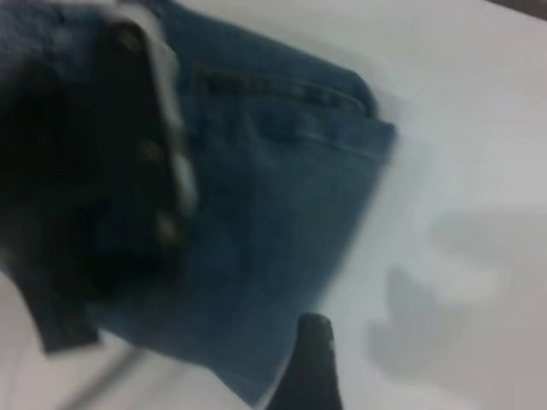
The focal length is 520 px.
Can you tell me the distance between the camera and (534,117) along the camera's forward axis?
32.3cm

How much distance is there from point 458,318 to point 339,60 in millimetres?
186

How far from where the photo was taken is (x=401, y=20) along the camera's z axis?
1.148 feet

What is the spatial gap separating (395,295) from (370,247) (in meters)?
0.035

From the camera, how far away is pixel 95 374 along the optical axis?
384mm

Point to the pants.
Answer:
[282, 196]

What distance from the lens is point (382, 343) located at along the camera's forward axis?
1.101ft

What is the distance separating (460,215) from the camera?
330 millimetres

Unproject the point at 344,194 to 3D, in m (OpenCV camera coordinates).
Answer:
(0.051, -0.010, 0.347)

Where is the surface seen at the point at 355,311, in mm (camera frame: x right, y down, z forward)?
(57, 68, 342)

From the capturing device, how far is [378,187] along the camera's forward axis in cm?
34.4

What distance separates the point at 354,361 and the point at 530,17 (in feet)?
0.805

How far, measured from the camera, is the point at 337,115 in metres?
0.352

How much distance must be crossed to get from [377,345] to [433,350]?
0.034 metres

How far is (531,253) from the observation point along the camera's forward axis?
31.6 centimetres
